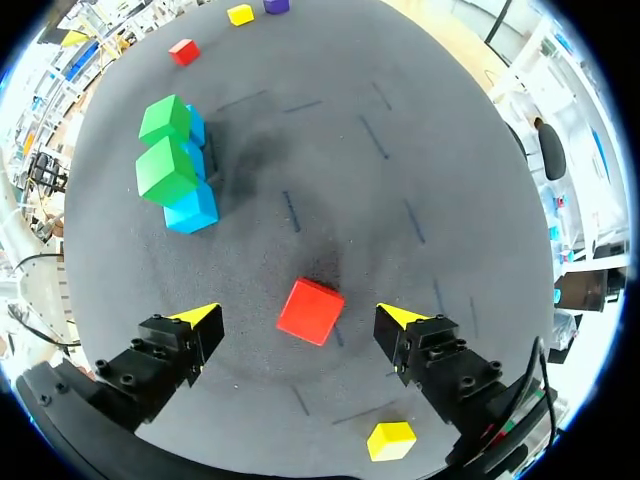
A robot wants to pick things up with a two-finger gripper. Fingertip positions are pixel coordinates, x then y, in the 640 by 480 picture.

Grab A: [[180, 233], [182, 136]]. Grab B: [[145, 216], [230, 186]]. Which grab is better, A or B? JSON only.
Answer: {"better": "B", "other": "blocked"}

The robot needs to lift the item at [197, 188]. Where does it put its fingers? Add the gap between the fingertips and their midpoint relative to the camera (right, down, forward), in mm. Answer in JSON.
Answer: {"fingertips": [[153, 204], [213, 173]], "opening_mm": 55, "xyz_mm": [-87, -30, 126]}

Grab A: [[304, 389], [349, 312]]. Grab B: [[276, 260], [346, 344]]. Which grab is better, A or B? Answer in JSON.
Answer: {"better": "B", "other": "finger_hits_object"}

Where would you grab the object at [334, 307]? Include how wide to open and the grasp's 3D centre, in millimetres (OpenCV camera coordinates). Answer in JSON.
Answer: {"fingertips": [[275, 289], [346, 321]], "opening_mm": 52, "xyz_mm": [3, 48, 133]}

